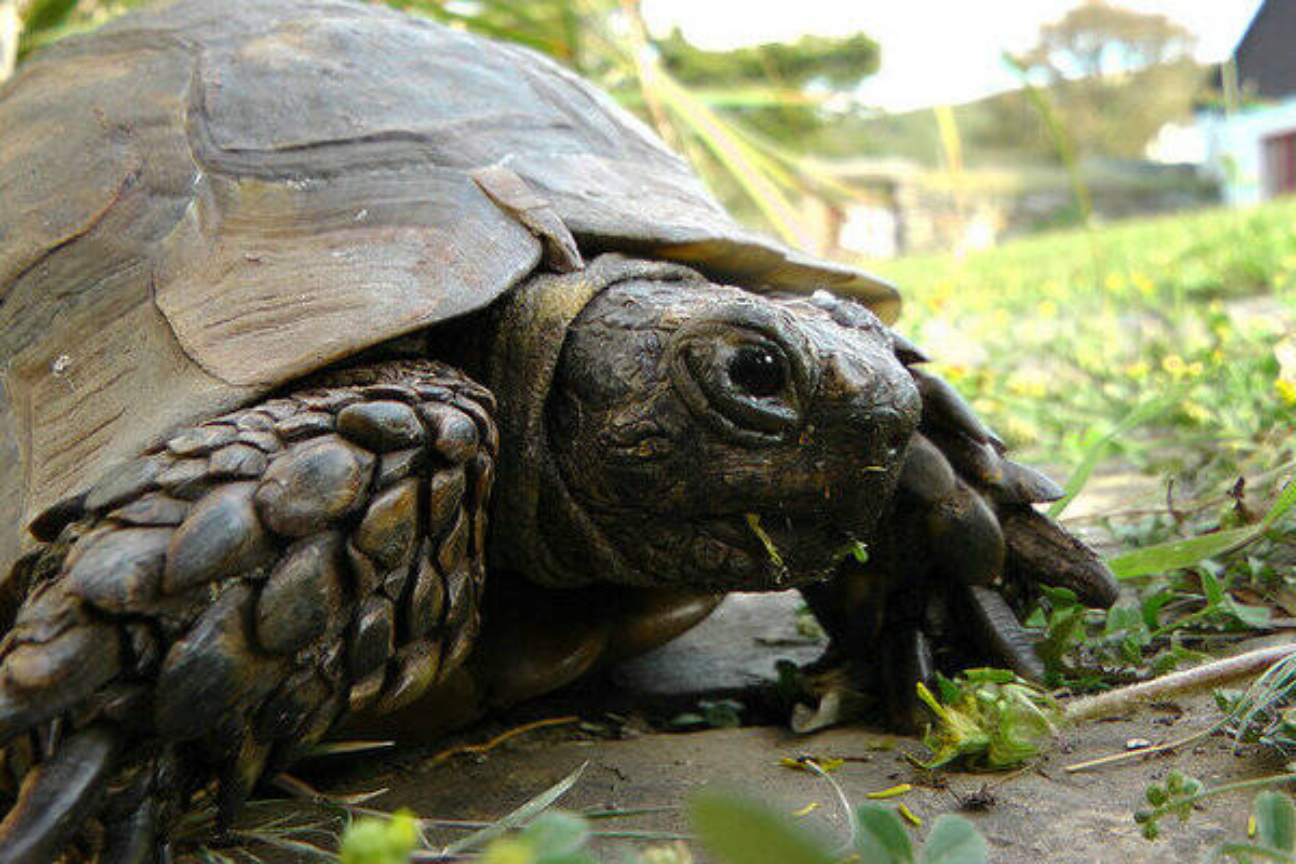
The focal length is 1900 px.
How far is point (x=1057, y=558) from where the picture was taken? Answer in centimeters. About 24.4 centimetres.
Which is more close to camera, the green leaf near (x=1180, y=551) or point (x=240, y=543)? Point (x=240, y=543).
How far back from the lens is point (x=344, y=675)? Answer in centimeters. About 19.5 centimetres.
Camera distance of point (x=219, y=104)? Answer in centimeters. About 24.9 centimetres.
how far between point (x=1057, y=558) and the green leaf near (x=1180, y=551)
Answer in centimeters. About 1.7 centimetres.
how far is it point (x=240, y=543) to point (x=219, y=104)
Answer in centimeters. About 8.7 centimetres.
